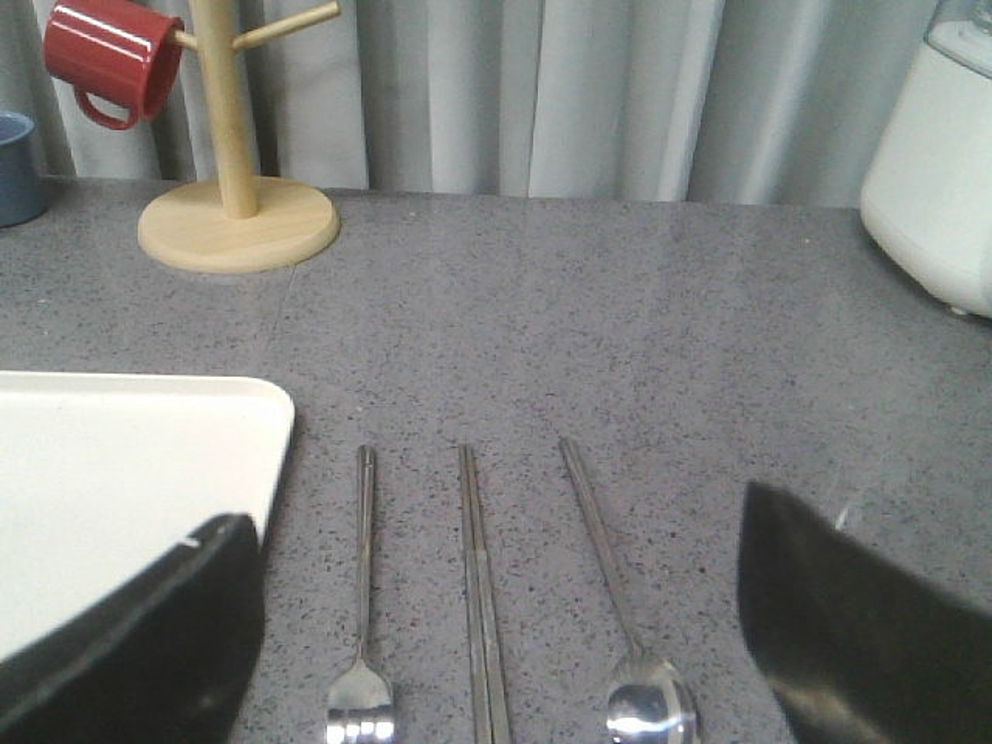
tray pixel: x=126, y=450
